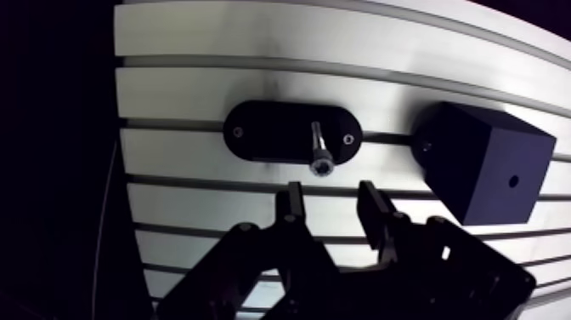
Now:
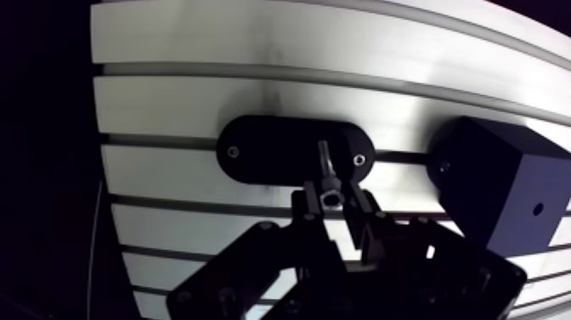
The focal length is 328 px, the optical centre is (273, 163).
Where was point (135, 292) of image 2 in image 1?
[145, 270]
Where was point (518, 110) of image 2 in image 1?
[497, 96]
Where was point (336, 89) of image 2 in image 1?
[327, 78]
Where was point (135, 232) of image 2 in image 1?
[148, 210]
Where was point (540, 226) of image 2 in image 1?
[519, 199]
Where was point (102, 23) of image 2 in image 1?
[125, 22]
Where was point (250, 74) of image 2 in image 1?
[253, 65]
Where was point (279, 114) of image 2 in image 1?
[277, 99]
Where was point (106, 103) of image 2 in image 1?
[126, 91]
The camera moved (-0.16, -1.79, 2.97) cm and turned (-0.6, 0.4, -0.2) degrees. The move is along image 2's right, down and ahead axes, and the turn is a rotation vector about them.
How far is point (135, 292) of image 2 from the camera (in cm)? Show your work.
In image 1: (145, 270)
Lens distortion: too large to triangulate
Depth ≈ 27.6 cm
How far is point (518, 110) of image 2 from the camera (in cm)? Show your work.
In image 1: (497, 96)
Lens distortion: too large to triangulate
Depth ≈ 20.9 cm
